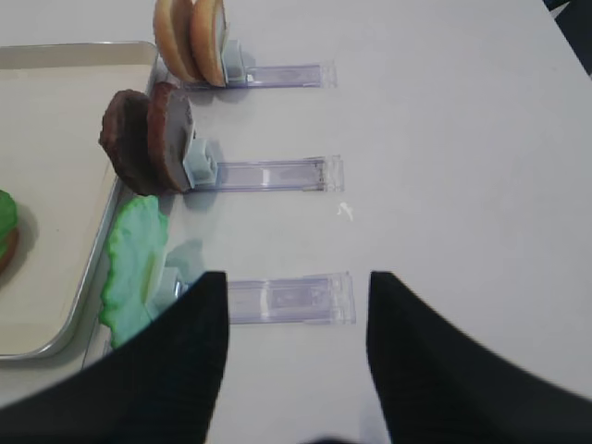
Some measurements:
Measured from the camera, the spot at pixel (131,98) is 323 millimetres away.
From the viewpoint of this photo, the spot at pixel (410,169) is 386 millimetres away.
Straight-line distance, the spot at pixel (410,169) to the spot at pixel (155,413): 350 millimetres.
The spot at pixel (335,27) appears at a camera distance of 516 millimetres.
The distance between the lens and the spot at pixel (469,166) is 388 millimetres.
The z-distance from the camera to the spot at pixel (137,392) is 63 millimetres.
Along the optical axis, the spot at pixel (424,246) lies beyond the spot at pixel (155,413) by 277 millimetres.
